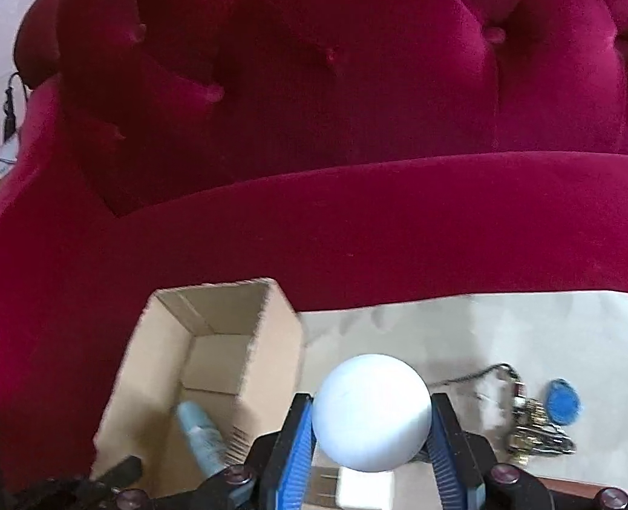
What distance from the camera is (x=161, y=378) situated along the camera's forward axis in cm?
27.7

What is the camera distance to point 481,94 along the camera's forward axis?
376 millimetres

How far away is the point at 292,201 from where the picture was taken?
43.2 centimetres

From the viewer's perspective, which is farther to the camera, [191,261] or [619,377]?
[191,261]

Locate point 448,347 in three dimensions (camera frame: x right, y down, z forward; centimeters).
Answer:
(9.3, 6.4, 24.3)

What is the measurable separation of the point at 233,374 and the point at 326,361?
0.255 feet

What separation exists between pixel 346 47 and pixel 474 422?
15.50 inches

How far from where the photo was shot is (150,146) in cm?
51.9

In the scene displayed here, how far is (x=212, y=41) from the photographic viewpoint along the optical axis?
1.355 feet

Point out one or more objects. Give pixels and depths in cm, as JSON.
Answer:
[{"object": "beige paper sheet", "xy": [561, 336], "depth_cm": 21.7}, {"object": "matte white ball", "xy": [371, 412], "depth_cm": 10.3}, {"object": "bright blue oval key fob", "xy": [565, 406], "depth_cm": 18.8}, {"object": "white square charger plug", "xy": [367, 493], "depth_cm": 18.0}]

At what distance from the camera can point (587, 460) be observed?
0.160 meters

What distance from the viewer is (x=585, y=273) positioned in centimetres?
24.9

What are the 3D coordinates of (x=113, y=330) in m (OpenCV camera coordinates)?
(-0.234, 0.077, 0.379)

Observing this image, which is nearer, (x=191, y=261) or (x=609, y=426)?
(x=609, y=426)

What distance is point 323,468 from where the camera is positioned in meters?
0.218

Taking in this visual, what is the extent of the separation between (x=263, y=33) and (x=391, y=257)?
0.312 meters

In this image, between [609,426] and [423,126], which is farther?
[423,126]

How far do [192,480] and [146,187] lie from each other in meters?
0.467
